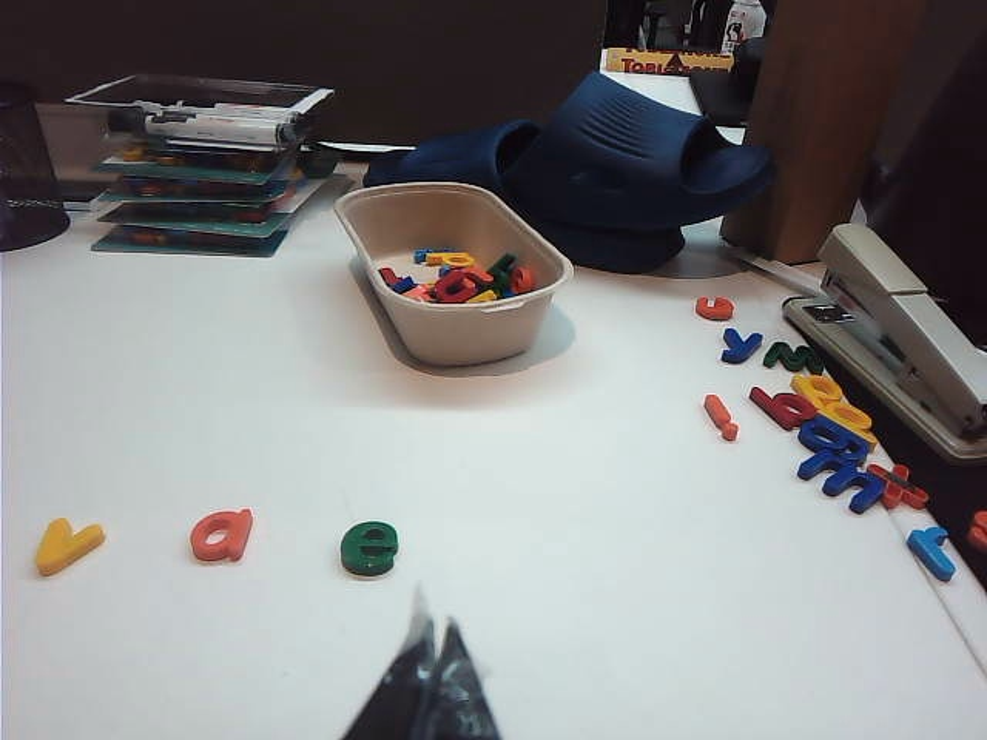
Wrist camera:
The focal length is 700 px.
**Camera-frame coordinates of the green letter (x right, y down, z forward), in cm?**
[-5.1, 7.1, 27.8]

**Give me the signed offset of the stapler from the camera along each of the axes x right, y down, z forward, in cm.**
[21.2, -2.0, 37.2]

